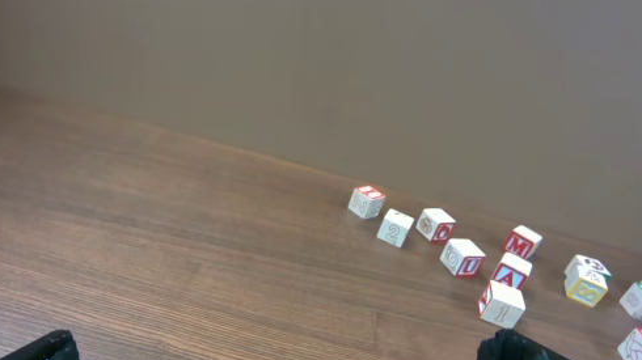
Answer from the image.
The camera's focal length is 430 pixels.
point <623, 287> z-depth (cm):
56.4
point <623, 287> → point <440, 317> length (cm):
31.6
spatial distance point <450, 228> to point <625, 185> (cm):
29.5
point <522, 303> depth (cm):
41.1
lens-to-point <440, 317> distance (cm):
40.3
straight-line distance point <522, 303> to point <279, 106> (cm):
38.5
